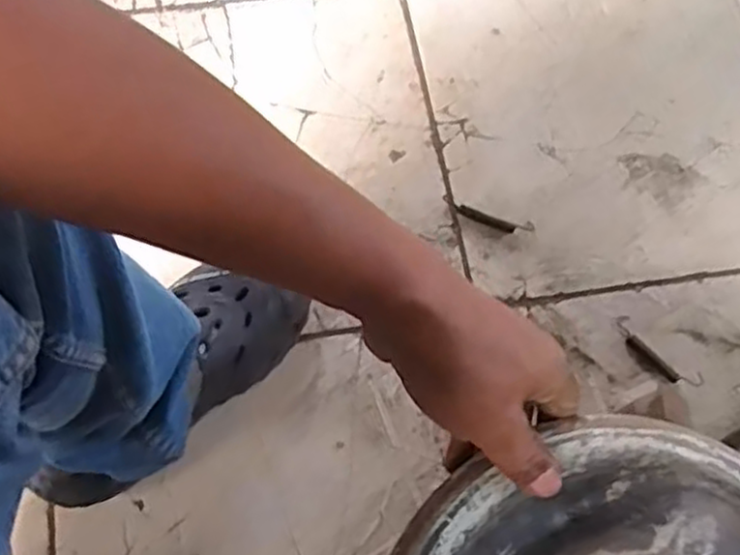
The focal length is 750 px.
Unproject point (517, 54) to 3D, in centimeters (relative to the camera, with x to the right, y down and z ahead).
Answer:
(16.1, -24.5, 81.9)

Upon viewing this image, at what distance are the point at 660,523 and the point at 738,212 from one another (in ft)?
1.633

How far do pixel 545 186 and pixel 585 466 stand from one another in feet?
1.490

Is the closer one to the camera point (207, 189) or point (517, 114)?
point (207, 189)

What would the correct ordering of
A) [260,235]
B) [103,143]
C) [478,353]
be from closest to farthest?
[103,143] < [260,235] < [478,353]

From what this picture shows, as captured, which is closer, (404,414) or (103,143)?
(103,143)

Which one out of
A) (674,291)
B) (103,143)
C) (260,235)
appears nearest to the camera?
(103,143)

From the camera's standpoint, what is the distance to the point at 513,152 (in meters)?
0.788

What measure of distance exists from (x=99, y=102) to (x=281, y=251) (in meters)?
0.084

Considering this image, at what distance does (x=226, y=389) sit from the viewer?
0.662m

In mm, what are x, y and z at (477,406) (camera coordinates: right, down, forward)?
(45, 54, 311)

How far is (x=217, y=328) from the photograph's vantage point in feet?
2.079

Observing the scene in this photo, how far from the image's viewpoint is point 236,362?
25.70 inches

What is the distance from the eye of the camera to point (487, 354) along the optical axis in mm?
303

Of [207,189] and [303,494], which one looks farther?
[303,494]

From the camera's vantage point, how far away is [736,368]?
71.3 cm

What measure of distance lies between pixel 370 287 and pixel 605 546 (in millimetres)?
190

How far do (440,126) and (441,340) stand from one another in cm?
52.9

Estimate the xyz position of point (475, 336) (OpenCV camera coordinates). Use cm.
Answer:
(4.3, 2.4, 30.1)

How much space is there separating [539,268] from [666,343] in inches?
5.51

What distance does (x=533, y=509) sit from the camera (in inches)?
14.90

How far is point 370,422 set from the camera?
682mm

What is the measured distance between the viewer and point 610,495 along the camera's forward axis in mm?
385
